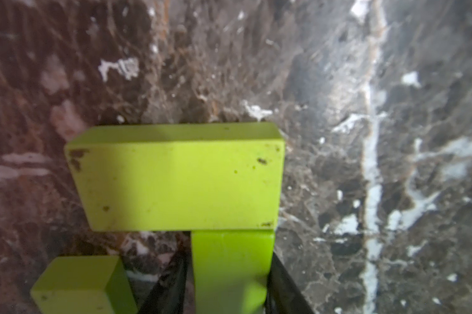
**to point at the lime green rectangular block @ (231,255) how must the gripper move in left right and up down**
0.1 inches to the right and 0.8 inches up, roughly.

